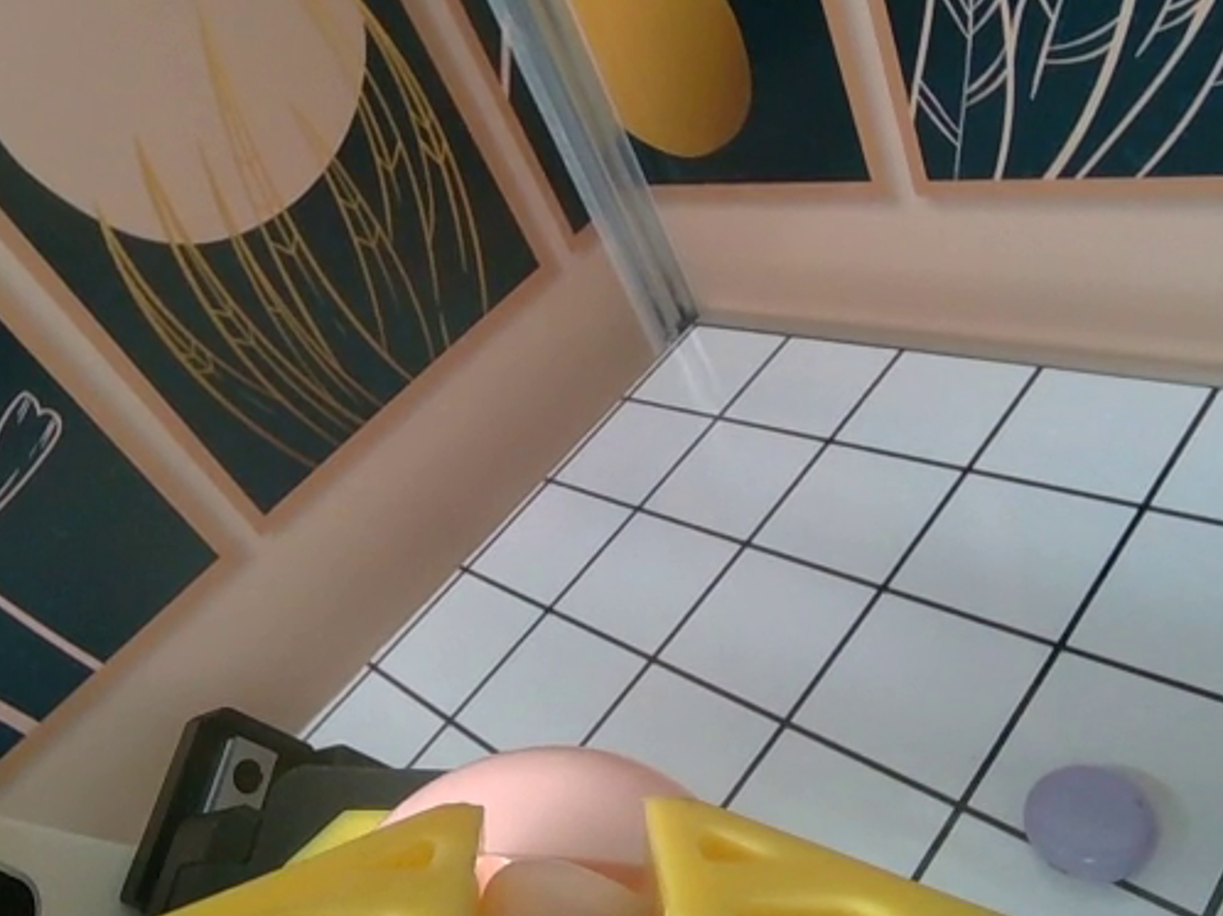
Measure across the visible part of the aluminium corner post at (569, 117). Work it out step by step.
Real size ≈ 5.1 cm
Edges: (549, 127), (607, 100)
Apparent size = sqrt((607 - 549)^2 + (127 - 100)^2) = 64 px
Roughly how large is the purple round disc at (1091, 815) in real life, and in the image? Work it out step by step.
Real size ≈ 4.8 cm
Edges: (1091, 764), (1091, 882)
Apparent size = 882 - 764 = 118 px
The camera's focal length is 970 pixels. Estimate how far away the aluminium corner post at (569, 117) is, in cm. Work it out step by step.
Depth = focal length * real size / apparent size = 970 * 5.1 / 64 = 77.3 cm
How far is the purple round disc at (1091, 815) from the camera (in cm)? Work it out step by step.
Depth = focal length * real size / apparent size = 970 * 4.8 / 118 = 39.5 cm
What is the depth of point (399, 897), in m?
0.072
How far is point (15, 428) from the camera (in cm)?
59.6
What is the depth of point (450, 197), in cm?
75.1
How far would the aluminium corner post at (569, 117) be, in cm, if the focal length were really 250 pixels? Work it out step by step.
Depth = focal length * real size / apparent size = 250 * 5.1 / 64 = 19.9 cm
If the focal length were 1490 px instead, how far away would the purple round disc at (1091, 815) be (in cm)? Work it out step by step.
Depth = focal length * real size / apparent size = 1490 * 4.8 / 118 = 60.6 cm
